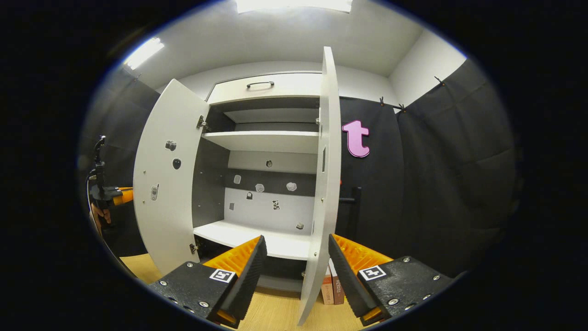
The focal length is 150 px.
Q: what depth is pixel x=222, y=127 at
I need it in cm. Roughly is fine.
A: 67 centimetres.
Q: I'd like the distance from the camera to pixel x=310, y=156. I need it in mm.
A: 751 millimetres.
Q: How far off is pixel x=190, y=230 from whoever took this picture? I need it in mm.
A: 421 millimetres.
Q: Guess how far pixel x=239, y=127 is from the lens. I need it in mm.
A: 798 millimetres.
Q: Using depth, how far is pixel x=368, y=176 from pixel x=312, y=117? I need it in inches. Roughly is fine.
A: 22 inches.
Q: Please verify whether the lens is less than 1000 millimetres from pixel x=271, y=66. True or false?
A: False.
